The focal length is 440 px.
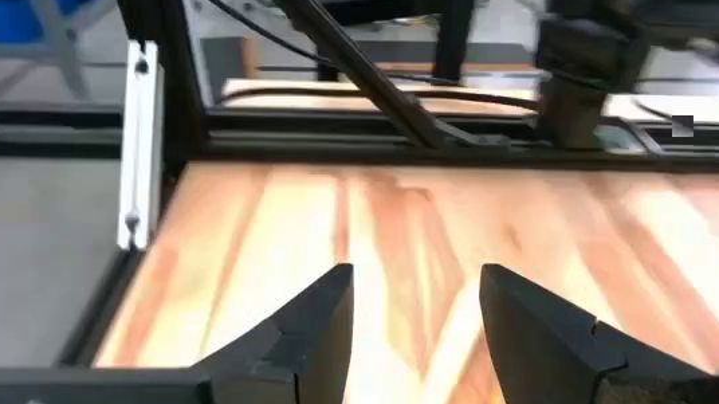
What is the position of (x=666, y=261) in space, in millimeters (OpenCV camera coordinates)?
(236, 46, 323)

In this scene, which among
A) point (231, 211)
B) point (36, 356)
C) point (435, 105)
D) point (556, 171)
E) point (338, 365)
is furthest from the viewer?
point (435, 105)

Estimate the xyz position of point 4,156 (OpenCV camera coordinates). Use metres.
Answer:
(-0.319, -0.041, 0.404)

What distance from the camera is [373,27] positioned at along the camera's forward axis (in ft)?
2.216

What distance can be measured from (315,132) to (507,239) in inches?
8.14

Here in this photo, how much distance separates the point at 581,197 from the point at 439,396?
24.1 cm

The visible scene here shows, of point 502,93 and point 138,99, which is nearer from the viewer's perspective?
point 138,99

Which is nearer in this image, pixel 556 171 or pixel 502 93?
pixel 556 171

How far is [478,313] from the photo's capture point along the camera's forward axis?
282 mm

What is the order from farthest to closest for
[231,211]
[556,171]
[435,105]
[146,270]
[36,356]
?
[435,105] > [556,171] > [231,211] > [146,270] > [36,356]

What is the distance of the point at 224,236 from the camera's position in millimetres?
333

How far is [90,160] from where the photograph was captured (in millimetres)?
402

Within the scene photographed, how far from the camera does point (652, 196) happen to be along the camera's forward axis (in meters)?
0.387

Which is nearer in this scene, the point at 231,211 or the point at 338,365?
the point at 338,365

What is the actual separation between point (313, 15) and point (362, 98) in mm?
175

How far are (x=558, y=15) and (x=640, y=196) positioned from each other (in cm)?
18.1

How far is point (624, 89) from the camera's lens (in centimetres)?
35.0

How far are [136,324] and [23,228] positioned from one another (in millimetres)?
143

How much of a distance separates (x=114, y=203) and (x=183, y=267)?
0.336ft

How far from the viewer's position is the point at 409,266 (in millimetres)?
314

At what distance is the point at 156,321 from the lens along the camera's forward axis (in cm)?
27.2

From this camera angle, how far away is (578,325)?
0.070 metres

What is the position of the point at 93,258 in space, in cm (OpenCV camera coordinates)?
(-18.7, 4.0, 31.3)
